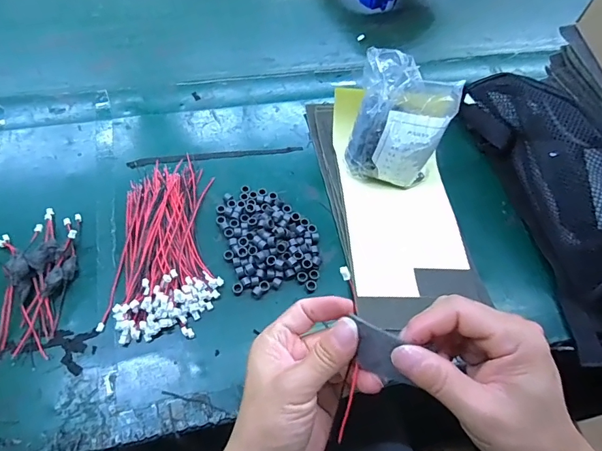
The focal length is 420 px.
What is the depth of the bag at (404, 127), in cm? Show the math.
Opposite edges: (410, 55), (380, 181)
Actual size ≈ 13.8 cm
Apparent size = √((410 − 380)² + (181 − 55)²) = 130 px
Distance = focal length × actual size ÷ apparent size = 420 × 13.8 ÷ 130 = 44.6 cm
